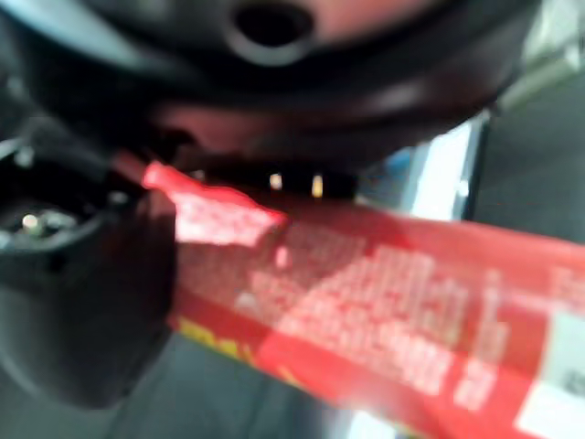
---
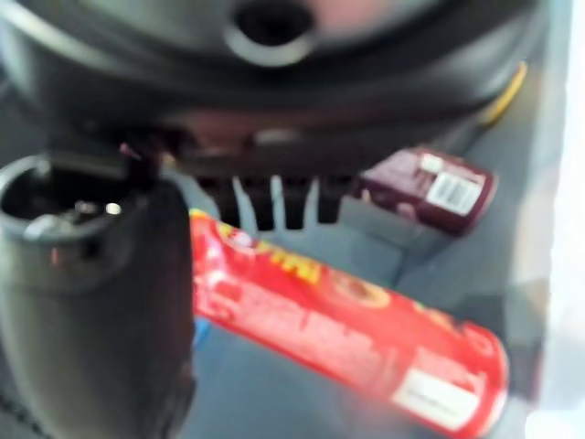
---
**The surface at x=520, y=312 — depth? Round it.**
Close to 0.16 m.

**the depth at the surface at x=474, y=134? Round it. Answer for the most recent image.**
The camera is 0.33 m from the surface at x=474, y=134.

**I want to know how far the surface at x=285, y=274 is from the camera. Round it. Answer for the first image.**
About 0.09 m.

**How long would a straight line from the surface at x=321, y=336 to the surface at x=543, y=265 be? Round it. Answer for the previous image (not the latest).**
Best guess: 0.06 m.

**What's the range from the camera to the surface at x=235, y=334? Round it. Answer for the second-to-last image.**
Maybe 0.09 m.

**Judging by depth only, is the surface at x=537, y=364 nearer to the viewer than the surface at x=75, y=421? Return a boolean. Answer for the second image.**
False

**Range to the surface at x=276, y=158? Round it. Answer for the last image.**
Approximately 0.07 m.

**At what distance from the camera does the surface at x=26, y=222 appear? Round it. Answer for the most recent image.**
Depth: 0.06 m.

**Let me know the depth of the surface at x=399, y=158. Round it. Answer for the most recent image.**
Close to 0.26 m.

